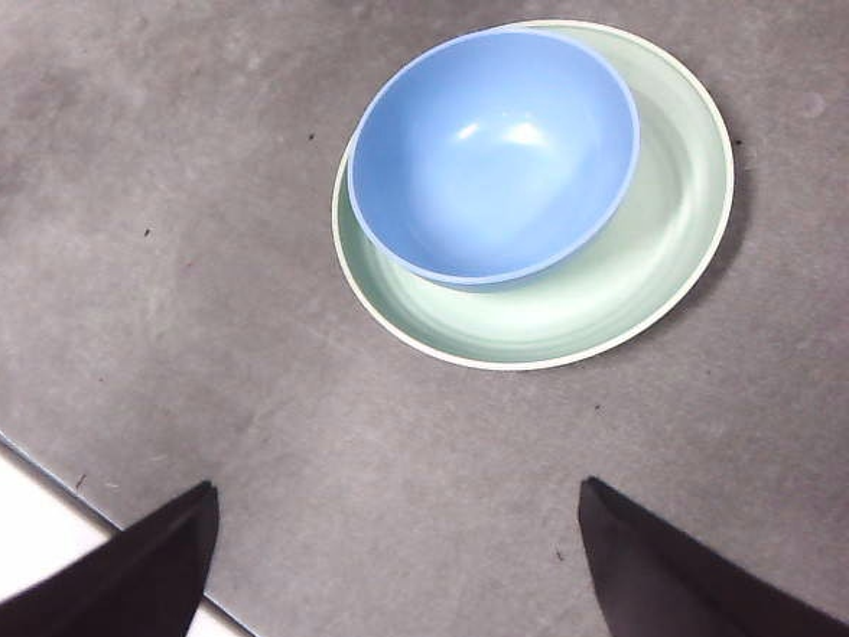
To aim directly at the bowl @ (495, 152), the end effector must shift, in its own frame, up.
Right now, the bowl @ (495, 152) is 30 centimetres from the gripper tips.
